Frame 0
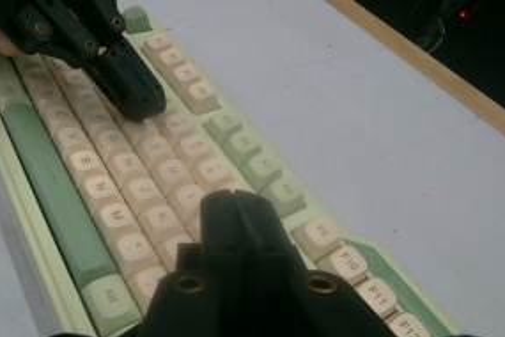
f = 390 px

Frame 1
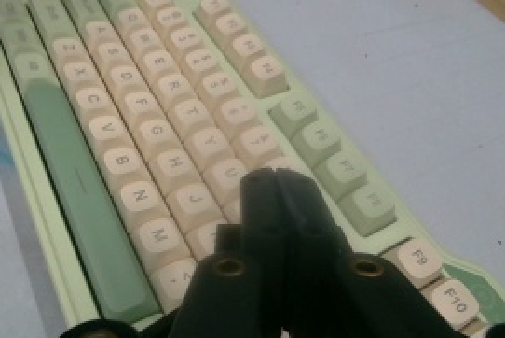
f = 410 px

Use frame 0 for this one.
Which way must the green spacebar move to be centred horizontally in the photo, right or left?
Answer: right
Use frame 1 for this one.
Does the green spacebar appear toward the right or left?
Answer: left
